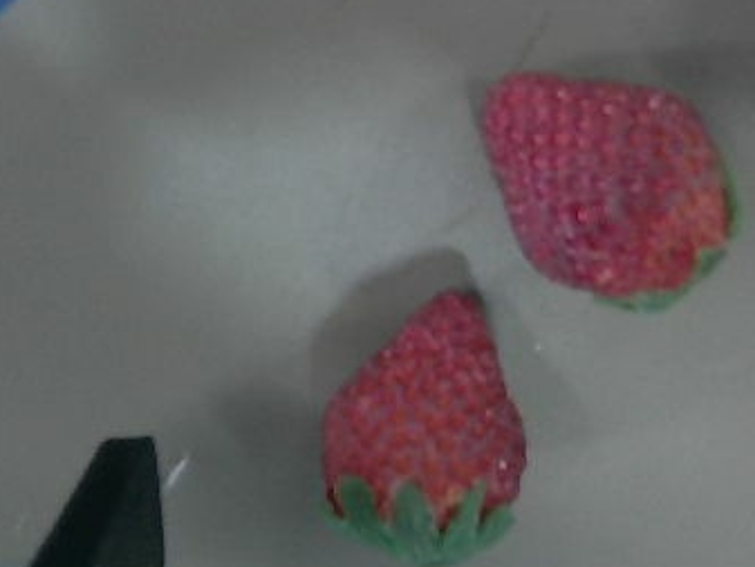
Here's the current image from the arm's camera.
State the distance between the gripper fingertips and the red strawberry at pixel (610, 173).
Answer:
About 2.0 in.
